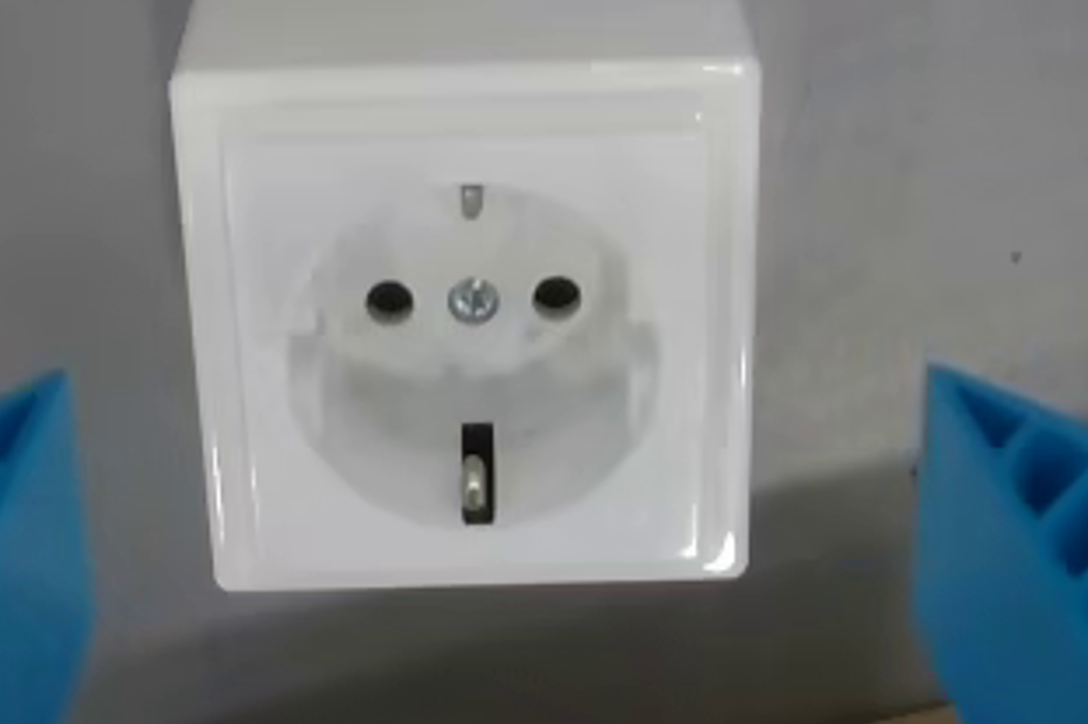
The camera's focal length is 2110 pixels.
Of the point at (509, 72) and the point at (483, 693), the point at (483, 693) is lower.
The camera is 25cm above the tabletop.
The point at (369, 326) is 3cm above the tabletop.
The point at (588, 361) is 4cm above the tabletop.
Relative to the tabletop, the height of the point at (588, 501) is 5cm.
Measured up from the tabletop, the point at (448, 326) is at 3cm.
